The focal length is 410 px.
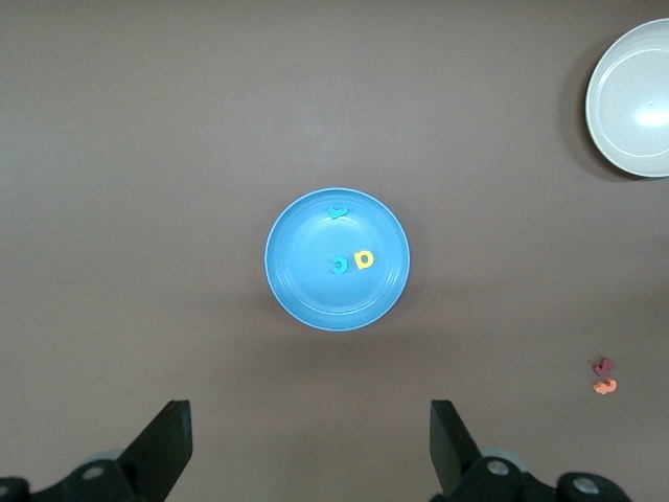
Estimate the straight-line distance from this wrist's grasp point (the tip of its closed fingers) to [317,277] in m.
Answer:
0.410

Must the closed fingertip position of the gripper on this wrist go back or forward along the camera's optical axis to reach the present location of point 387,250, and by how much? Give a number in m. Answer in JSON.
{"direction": "forward", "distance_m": 0.400}

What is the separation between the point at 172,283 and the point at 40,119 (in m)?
0.287

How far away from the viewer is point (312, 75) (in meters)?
0.542

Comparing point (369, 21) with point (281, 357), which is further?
point (281, 357)

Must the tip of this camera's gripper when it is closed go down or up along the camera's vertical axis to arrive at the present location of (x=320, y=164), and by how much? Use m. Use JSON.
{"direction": "up", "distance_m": 0.187}

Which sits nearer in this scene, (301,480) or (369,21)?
(369,21)

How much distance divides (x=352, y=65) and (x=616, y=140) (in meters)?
0.373

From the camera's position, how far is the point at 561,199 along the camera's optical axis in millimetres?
562

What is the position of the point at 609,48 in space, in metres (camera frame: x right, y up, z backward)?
(0.347, 0.264, -0.512)

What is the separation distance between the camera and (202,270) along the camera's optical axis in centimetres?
57.9

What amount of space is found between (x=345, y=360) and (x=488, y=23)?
50.2cm

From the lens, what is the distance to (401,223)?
0.569 m

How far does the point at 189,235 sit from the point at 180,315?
0.118 meters

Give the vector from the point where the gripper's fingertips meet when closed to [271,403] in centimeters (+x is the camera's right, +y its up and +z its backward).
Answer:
(-8.9, -15.9, -44.1)

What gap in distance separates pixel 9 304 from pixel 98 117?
305 millimetres

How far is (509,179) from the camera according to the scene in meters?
0.559

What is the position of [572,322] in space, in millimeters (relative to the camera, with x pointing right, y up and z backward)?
(342, -98, -586)

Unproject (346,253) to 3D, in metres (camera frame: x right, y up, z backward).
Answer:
(0.012, 0.003, -0.569)

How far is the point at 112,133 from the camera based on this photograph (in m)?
0.554

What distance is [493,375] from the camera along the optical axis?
23.53 inches

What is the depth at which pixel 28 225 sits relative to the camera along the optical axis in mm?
572

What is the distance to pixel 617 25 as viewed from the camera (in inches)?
20.88

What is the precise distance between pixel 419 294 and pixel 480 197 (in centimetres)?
16.0
